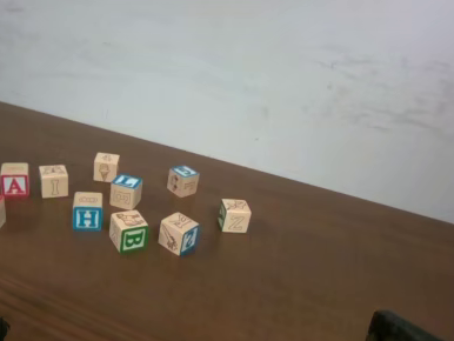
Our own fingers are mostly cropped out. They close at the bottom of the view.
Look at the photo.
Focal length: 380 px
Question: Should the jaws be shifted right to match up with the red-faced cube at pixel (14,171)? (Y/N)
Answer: N

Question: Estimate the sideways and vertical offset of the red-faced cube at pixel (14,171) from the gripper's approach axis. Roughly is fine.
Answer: 20 centimetres to the left, then 10 centimetres down

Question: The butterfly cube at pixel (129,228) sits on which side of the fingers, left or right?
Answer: left

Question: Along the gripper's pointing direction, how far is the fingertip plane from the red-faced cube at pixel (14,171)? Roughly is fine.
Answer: approx. 34 centimetres

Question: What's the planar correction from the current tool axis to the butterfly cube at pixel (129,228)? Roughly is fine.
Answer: 5 centimetres to the left, then 12 centimetres down

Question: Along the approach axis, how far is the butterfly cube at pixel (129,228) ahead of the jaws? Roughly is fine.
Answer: approx. 26 centimetres

